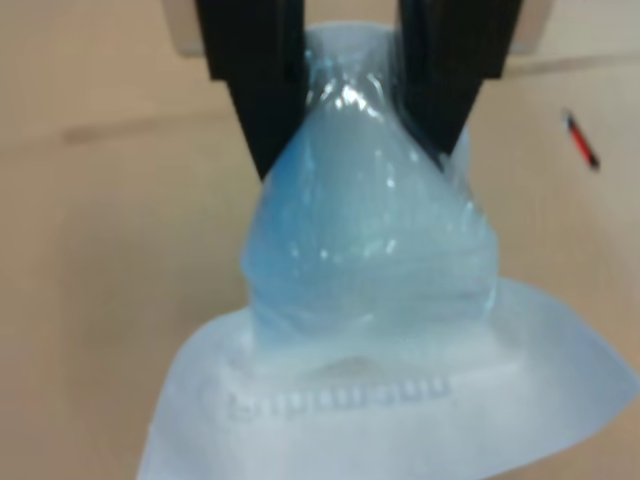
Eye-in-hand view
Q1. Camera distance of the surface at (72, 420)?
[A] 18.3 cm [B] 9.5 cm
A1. A

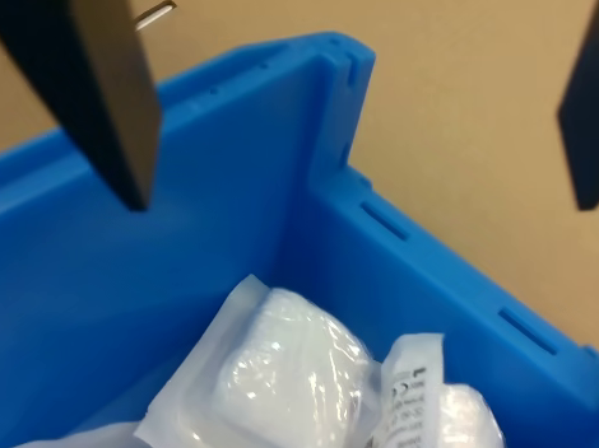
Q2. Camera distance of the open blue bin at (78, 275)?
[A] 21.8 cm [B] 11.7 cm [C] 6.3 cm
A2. A

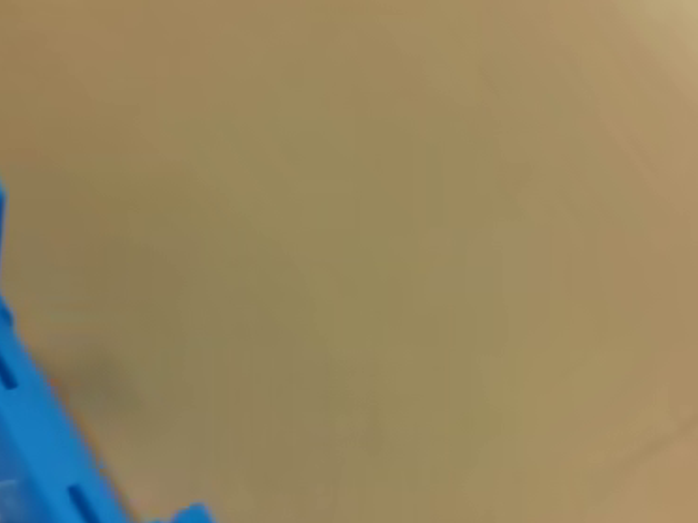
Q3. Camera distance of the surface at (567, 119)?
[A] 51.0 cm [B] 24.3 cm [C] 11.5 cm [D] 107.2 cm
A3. A

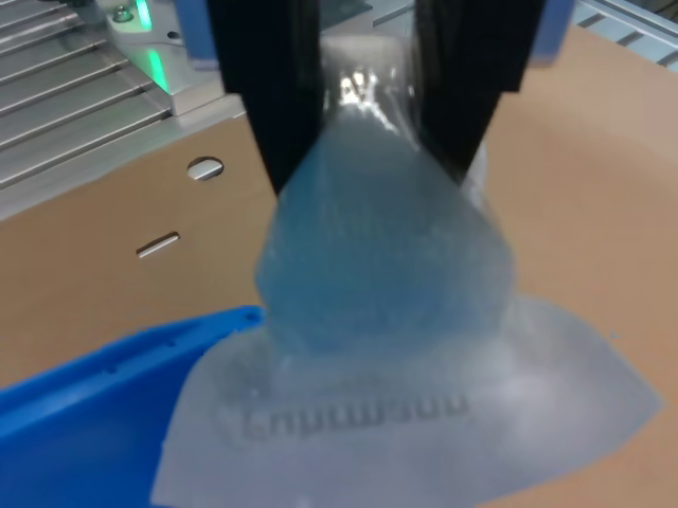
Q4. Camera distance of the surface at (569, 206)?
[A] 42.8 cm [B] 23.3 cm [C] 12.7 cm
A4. A

